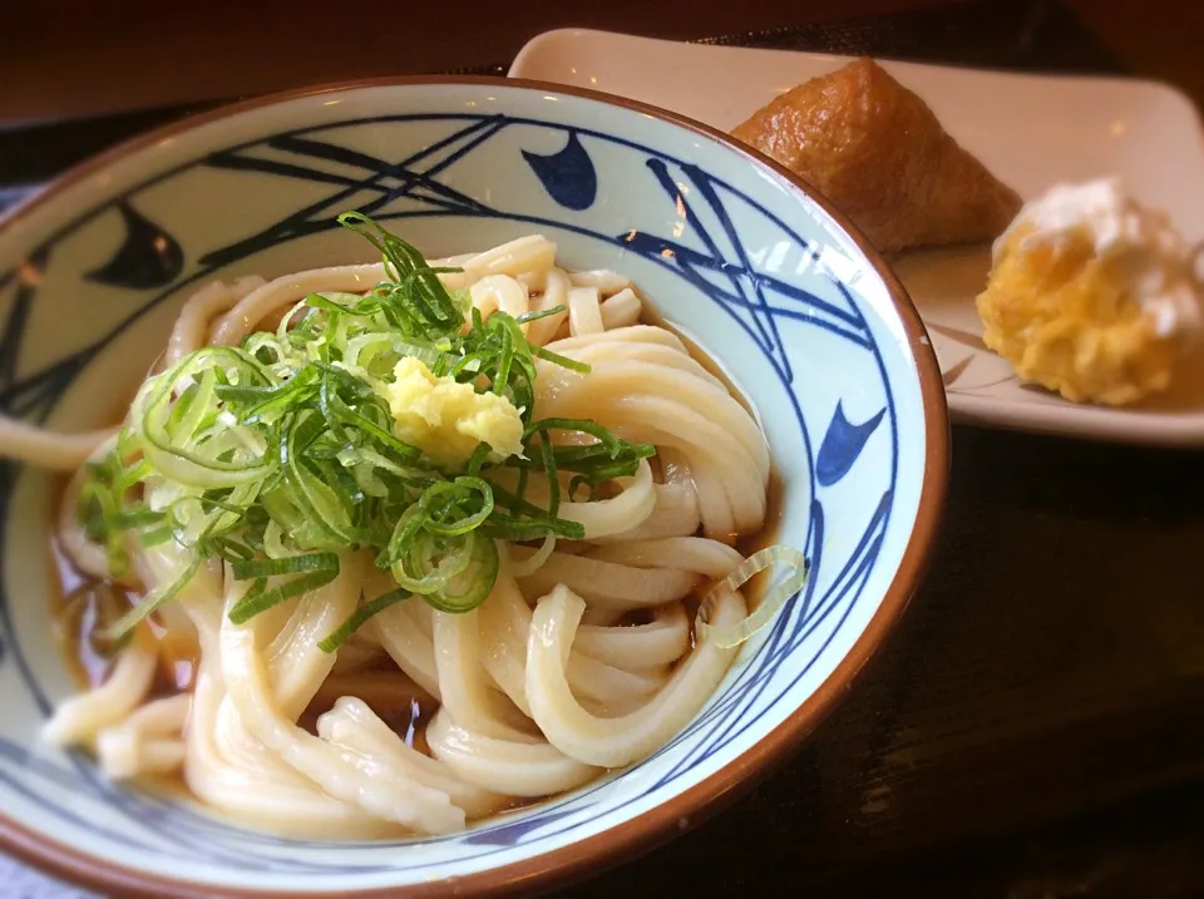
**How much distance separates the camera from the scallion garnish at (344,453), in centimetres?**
Approximately 21.6 centimetres

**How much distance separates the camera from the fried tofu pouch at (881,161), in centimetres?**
Approximately 32.9 centimetres

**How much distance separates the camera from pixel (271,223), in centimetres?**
Approximately 27.2 centimetres

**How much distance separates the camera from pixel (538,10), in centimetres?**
Approximately 42.1 centimetres

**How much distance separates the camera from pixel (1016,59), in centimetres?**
Approximately 41.3 centimetres

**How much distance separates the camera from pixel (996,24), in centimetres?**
Approximately 41.8 centimetres

